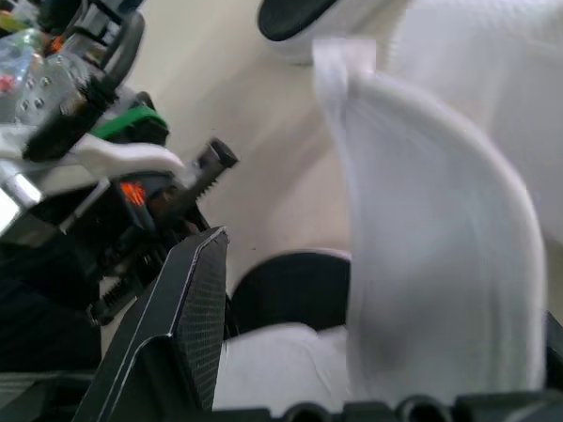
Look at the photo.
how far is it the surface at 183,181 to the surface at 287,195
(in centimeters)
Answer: Around 6.3 centimeters, point to point.
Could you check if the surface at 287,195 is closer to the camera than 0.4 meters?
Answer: yes
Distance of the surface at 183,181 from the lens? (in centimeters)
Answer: About 15.2 centimeters from the camera.
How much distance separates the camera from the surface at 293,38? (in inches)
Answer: Approximately 8.8 inches.
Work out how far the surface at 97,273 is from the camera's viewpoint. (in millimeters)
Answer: It's 159 millimeters away.
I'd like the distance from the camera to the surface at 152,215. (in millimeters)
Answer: 151 millimeters.
